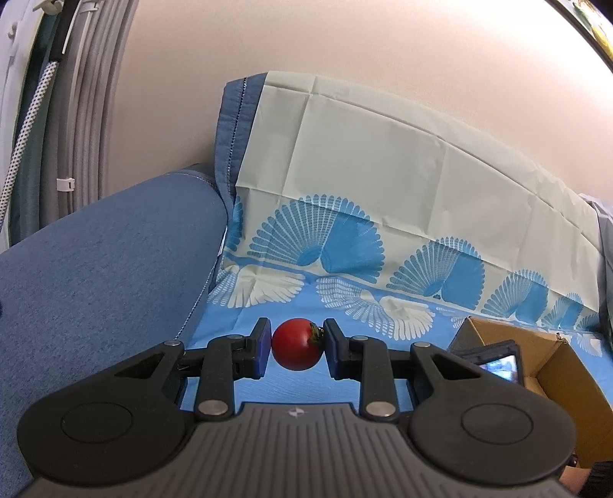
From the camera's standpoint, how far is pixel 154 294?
0.261 m

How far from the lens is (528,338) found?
1.156 feet

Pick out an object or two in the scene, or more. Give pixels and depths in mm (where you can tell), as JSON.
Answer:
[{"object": "blue cloth", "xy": [345, 383]}, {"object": "blue sofa armrest", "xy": [103, 268], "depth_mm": 215}, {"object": "open cardboard box", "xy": [555, 367]}, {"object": "small red tomato", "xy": [295, 344], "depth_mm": 133}]

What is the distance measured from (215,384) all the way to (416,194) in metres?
0.570

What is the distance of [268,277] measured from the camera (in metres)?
0.562

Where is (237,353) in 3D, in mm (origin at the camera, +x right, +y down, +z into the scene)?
(-23, 36, 100)

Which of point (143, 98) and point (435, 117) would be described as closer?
point (435, 117)

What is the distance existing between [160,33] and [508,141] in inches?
41.86

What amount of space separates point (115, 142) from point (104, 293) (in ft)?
2.330

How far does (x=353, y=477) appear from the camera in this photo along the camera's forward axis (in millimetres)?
40

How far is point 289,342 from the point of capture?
0.441ft

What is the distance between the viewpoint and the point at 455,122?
1.726ft

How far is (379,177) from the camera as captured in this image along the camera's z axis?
537 millimetres

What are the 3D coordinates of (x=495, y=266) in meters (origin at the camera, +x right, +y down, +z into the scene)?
(0.489, 0.025, 0.591)

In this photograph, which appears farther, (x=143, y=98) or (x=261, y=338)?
(x=143, y=98)

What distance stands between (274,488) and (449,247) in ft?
2.073

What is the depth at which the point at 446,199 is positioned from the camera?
1.806 feet

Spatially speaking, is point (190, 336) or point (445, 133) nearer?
point (190, 336)
